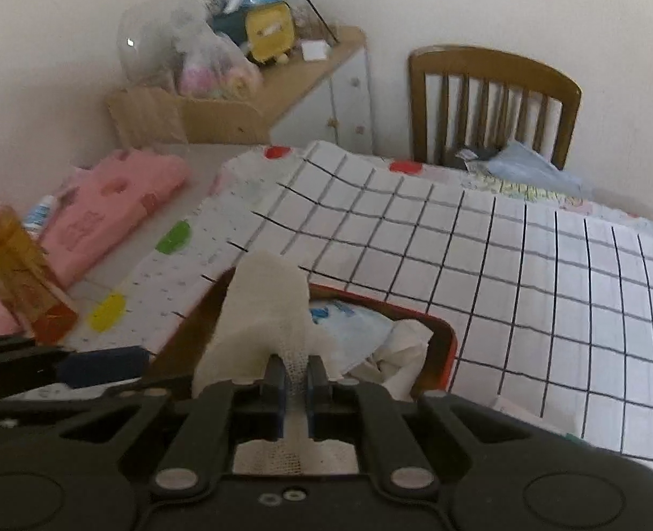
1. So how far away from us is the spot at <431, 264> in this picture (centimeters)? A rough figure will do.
around 37 cm
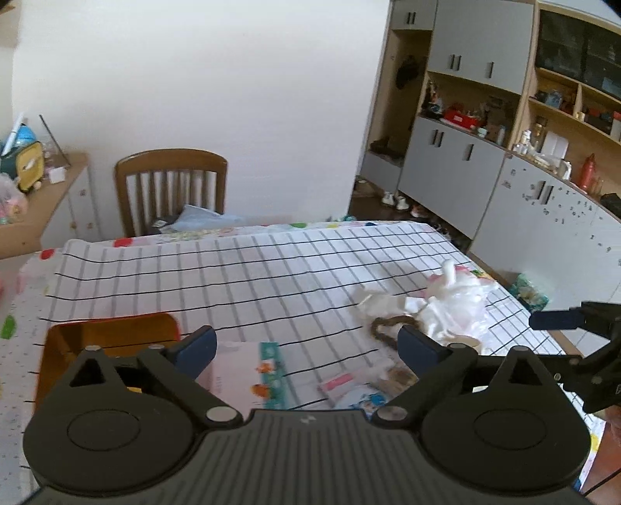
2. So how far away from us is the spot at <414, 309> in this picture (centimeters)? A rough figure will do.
around 42 cm
